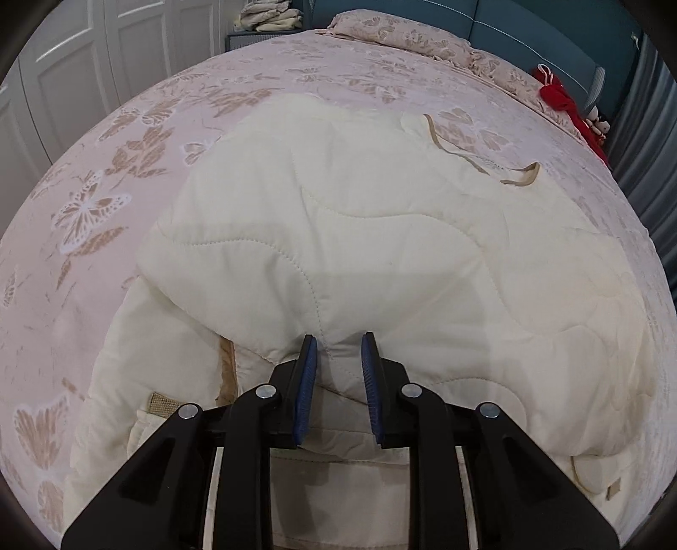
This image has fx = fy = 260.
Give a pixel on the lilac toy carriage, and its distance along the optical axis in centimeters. not in view
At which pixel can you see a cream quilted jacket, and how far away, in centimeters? (x=381, y=236), 13.0 centimeters
